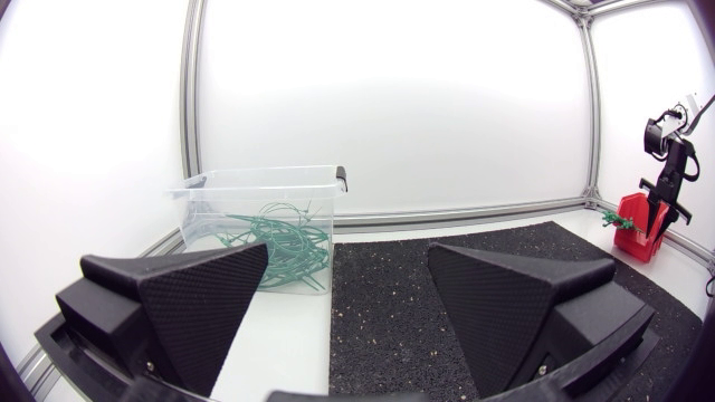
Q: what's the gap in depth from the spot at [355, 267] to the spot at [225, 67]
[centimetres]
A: 13.3 centimeters
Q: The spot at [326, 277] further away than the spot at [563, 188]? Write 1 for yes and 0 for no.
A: 0
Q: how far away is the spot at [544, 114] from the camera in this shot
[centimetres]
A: 60.4 centimeters
